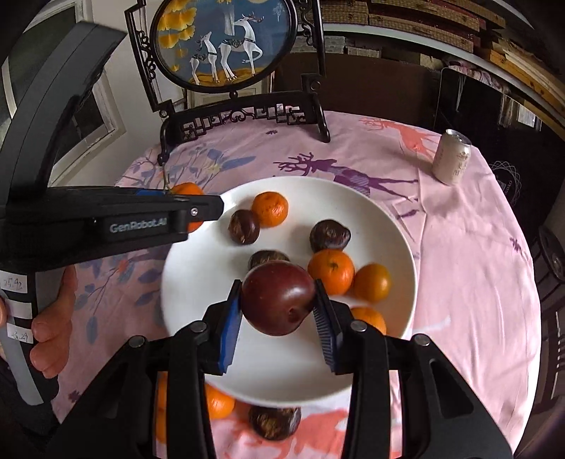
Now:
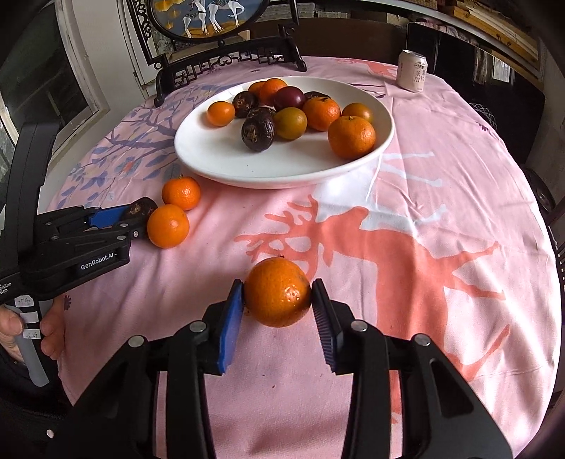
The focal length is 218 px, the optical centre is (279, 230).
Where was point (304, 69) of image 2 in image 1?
[328, 139]
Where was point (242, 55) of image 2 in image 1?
[258, 112]
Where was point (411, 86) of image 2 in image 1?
[449, 179]
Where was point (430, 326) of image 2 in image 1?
out of view
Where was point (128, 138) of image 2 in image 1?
hidden
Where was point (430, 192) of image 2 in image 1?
hidden
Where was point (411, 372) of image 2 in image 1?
on the gripper
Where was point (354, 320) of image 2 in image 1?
on the gripper
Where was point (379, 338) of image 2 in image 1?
on the gripper
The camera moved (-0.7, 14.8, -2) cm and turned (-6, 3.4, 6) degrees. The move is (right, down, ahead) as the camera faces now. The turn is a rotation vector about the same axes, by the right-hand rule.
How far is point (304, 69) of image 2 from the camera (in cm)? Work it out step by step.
Match in image 1: (328, 139)
Lens distortion: too large to triangulate
Depth by eye ≈ 40.5 cm
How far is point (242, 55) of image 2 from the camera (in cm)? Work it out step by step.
Match in image 1: (258, 112)
Lens distortion: too large to triangulate
Depth by eye ≈ 41.8 cm
